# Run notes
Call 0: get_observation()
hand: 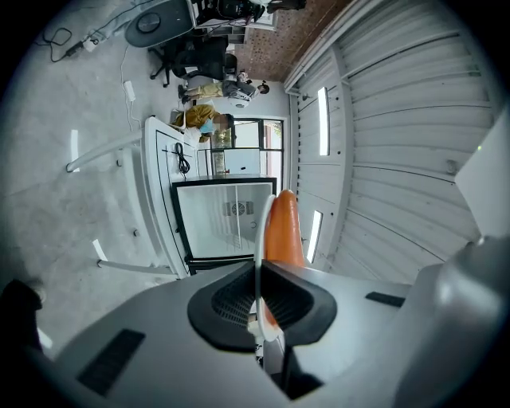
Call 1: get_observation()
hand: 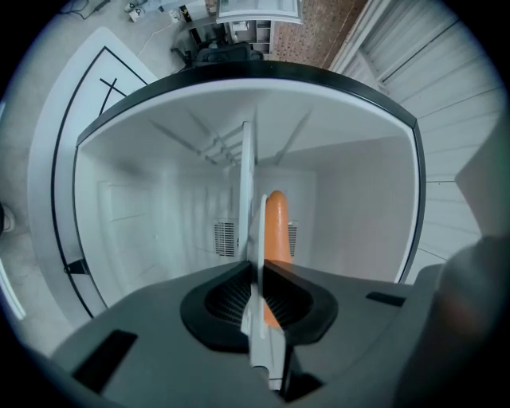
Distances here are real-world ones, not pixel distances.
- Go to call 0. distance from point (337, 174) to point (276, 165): 2.0 meters
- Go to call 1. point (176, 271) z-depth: 0.3 meters
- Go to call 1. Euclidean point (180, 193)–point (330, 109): 0.3 meters
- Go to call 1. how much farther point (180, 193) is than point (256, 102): 0.2 meters
